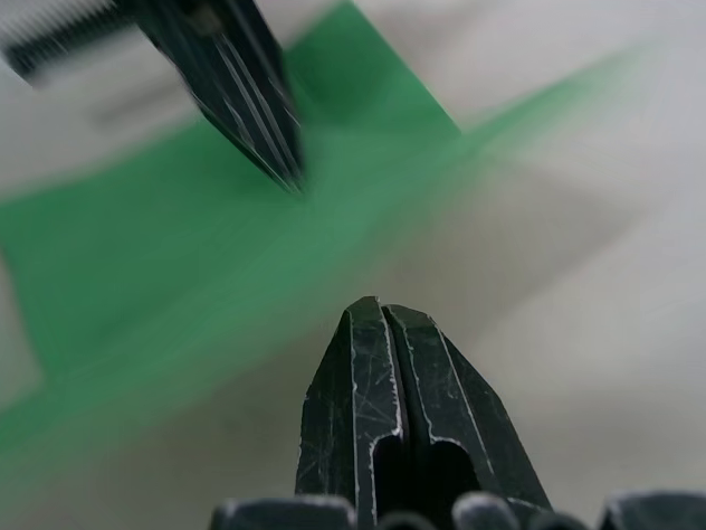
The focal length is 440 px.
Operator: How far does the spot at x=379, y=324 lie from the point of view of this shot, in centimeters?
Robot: Somewhere near 7.7 centimeters.
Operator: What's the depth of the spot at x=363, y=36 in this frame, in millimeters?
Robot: The camera is 166 millimeters from the spot at x=363, y=36.
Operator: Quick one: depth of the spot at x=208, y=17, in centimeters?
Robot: That's 12.2 centimeters.
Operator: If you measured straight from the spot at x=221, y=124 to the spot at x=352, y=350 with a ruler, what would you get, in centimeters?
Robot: Looks like 9.0 centimeters.
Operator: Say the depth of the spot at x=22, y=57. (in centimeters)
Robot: About 13.4 centimeters from the camera.
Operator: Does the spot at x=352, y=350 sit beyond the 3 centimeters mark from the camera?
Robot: Yes.
